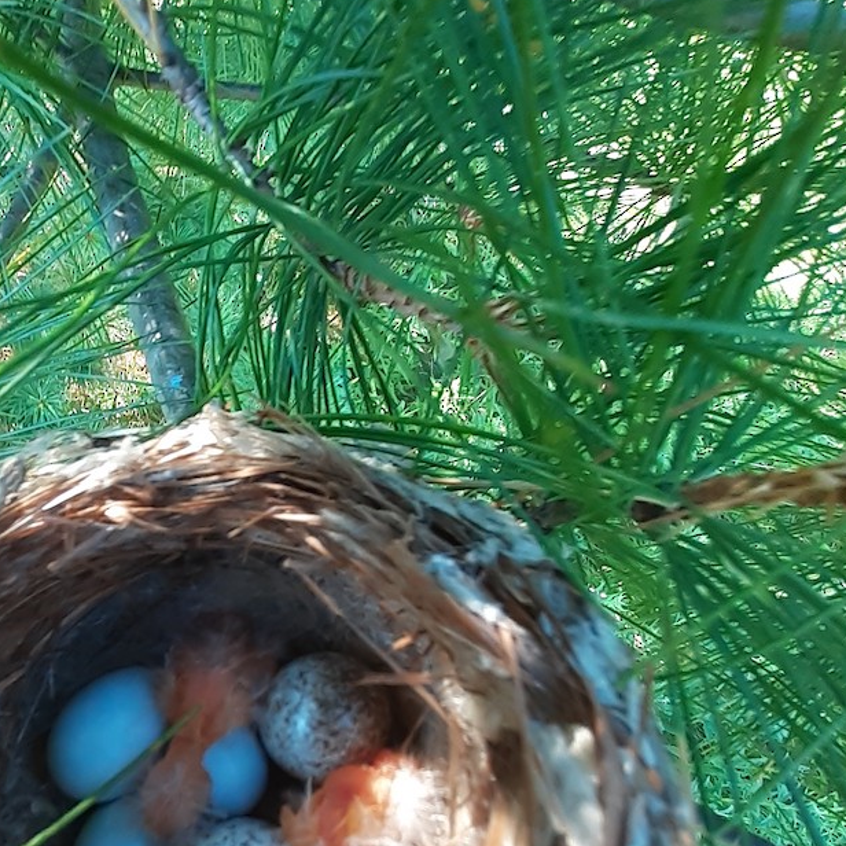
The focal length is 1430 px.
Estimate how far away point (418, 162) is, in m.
0.124
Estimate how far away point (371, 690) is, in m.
0.159
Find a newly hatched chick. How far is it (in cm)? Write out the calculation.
Pixel: (202, 717)
Opposite edges: (159, 835), (236, 617)
Size in pixels = sqrt((236 - 159)^2 + (835 - 617)^2) = 231 px
Physical size ≈ 2.7 cm
Distance from the camera = focal length * physical size / size in pixels = 1430 * 2.7 / 231 = 16.7 cm
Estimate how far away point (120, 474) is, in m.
0.131
